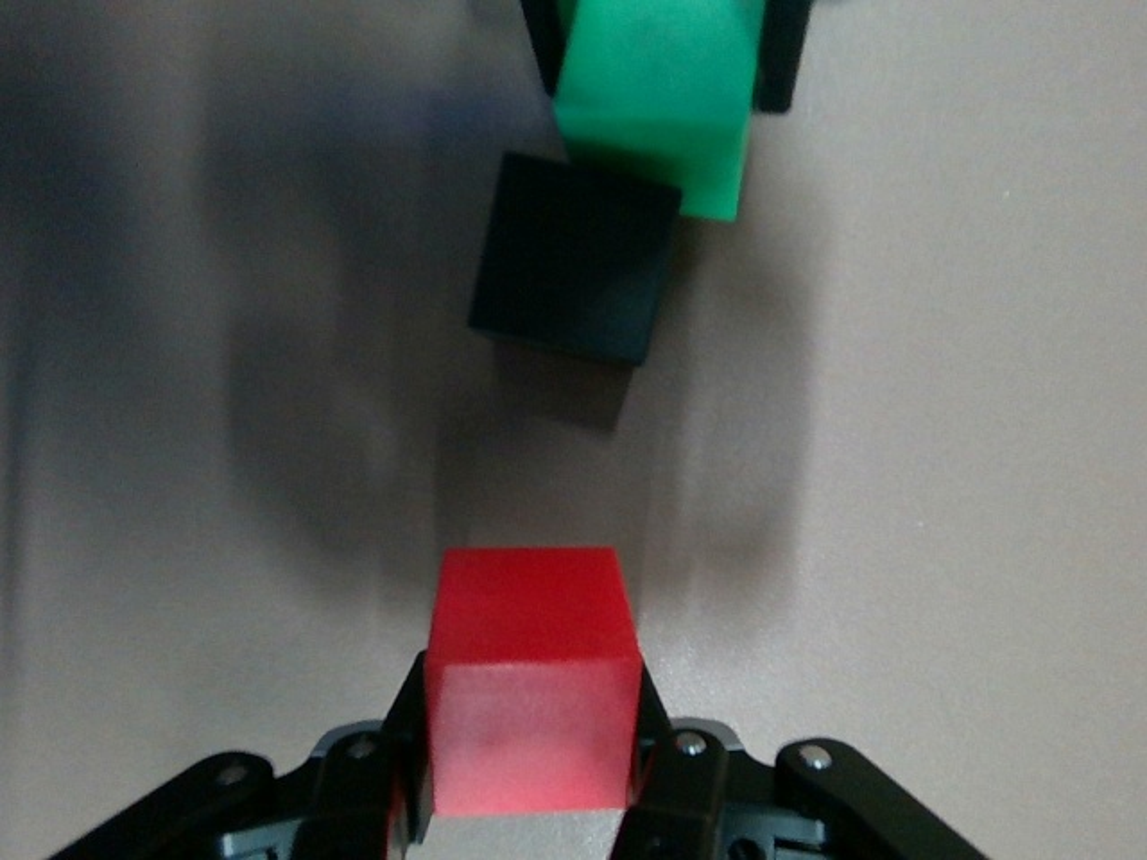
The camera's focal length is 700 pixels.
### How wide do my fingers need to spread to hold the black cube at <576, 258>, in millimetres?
My estimate is 38 millimetres.

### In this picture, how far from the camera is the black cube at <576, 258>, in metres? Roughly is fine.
Somewhere near 0.14 metres.

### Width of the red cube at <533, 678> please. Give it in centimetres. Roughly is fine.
roughly 4 centimetres

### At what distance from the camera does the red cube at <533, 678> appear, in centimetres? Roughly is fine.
12 centimetres, roughly.

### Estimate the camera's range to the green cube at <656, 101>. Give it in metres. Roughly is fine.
Close to 0.13 metres.

